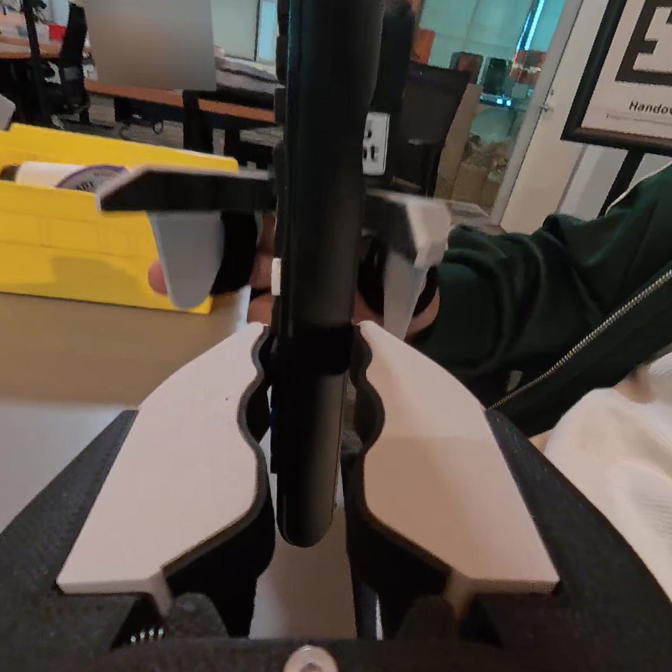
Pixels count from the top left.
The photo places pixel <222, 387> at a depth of 99 millimetres.
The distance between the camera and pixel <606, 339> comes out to 345 millimetres.
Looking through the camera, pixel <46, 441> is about 269 millimetres away.
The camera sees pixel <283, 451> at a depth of 129 millimetres.
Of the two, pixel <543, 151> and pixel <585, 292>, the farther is pixel <543, 151>.
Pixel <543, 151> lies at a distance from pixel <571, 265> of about 3561 millimetres.
